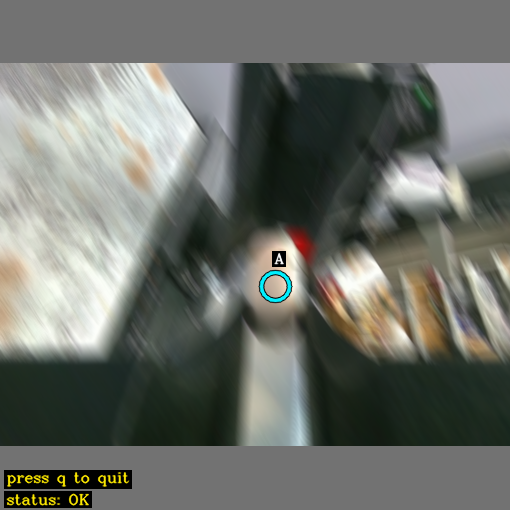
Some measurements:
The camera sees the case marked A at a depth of 13.3 cm.
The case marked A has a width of 2.2 cm.
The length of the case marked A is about 4.3 cm.
